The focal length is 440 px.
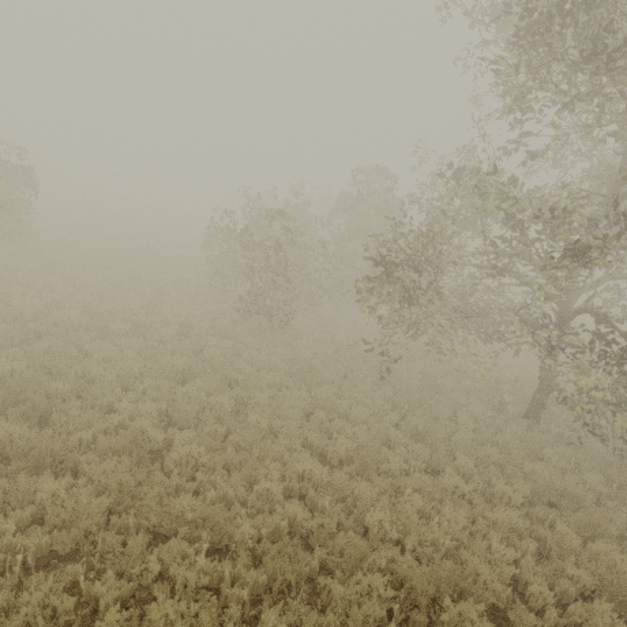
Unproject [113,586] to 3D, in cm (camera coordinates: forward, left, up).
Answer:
(477, 233, -319)

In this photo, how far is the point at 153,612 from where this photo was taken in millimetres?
4265

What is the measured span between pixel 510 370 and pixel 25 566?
17.6 meters

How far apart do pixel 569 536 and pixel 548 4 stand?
28.7ft

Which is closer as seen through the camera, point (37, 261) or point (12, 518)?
point (12, 518)

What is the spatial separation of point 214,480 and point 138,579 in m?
2.16

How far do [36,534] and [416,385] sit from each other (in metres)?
11.7

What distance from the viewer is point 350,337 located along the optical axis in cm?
1867

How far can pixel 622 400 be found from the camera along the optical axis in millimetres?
9402

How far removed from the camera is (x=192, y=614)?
4.47 metres

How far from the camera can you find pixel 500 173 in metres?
7.75

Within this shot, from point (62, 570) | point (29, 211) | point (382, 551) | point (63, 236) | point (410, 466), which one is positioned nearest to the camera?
point (62, 570)

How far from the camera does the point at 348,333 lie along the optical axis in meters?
18.3

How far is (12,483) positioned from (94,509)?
4.15 feet

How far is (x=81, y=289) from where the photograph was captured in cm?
1655

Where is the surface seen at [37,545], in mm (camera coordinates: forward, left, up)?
(5202, 3552, -2992)

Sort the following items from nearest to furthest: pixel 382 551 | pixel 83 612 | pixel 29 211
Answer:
pixel 83 612
pixel 382 551
pixel 29 211

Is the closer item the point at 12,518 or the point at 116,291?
the point at 12,518

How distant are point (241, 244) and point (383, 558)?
11.8m

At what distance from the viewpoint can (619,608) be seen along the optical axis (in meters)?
6.86

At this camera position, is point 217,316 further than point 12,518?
Yes

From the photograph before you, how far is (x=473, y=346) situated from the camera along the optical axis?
10566mm

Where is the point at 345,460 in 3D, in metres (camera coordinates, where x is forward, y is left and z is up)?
(9.27, -0.66, -3.15)
